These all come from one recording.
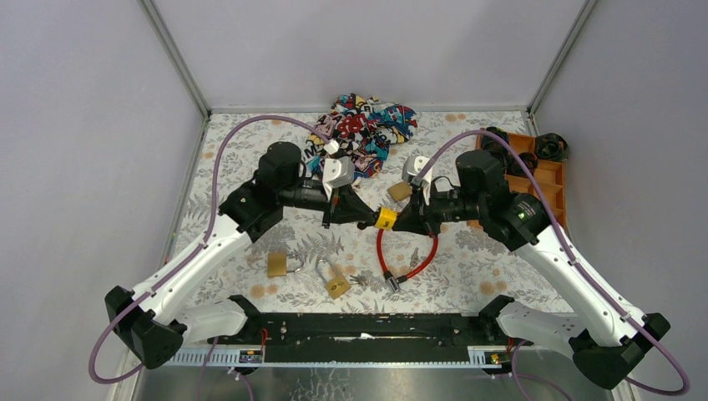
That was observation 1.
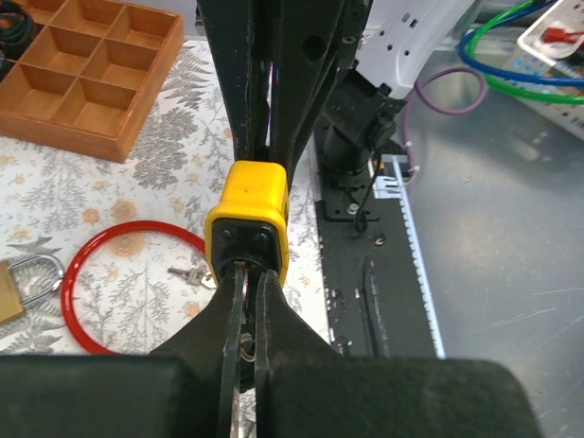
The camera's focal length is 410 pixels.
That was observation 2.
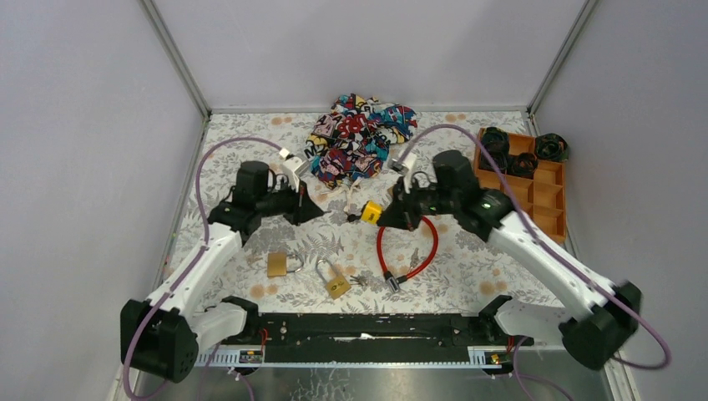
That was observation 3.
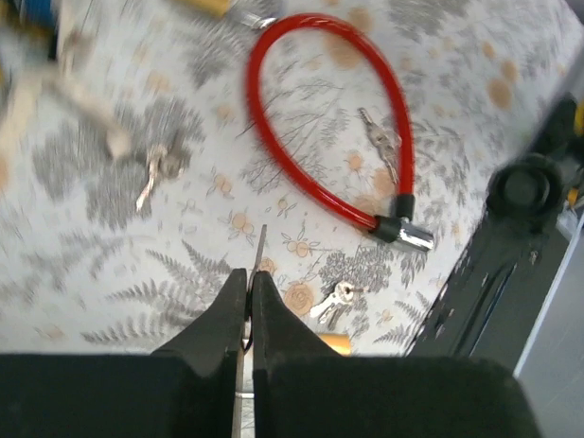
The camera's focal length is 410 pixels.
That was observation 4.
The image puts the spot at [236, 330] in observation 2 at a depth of 9 centimetres.
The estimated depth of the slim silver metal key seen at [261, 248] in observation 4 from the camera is 33 centimetres.
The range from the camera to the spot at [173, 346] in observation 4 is 8 centimetres.
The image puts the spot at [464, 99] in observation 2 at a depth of 69 centimetres.
